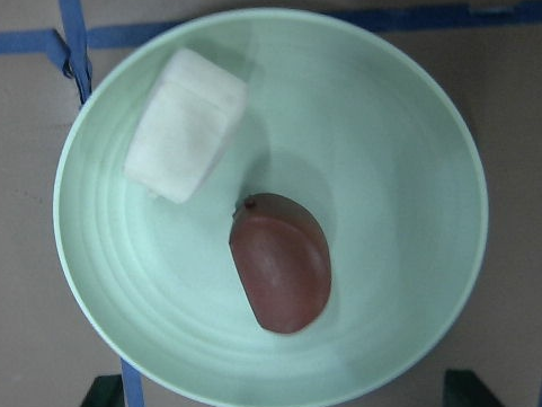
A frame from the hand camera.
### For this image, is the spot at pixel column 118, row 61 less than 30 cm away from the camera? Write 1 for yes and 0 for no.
1

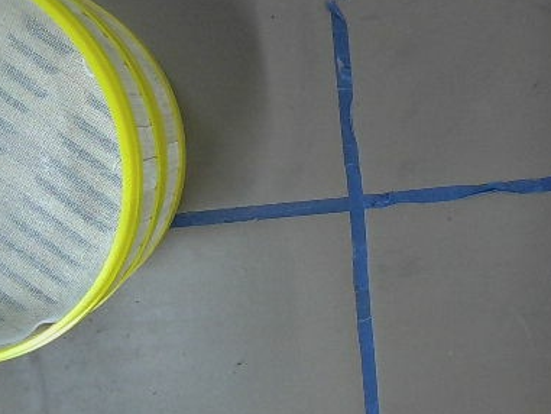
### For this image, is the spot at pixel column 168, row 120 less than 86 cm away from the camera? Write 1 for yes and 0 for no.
1

